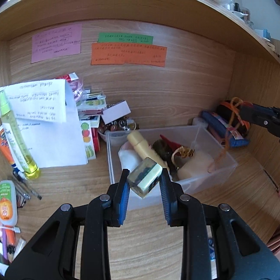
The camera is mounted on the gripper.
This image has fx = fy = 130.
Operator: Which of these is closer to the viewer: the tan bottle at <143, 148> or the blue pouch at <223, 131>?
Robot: the tan bottle
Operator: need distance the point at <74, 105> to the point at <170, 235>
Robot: 28.8 centimetres
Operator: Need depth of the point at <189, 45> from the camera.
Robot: 31.0 centimetres
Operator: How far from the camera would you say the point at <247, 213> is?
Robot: 19.4 centimetres
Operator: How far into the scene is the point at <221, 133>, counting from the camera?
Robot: 38.7 centimetres
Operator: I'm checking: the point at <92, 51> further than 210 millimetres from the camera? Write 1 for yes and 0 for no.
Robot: 1
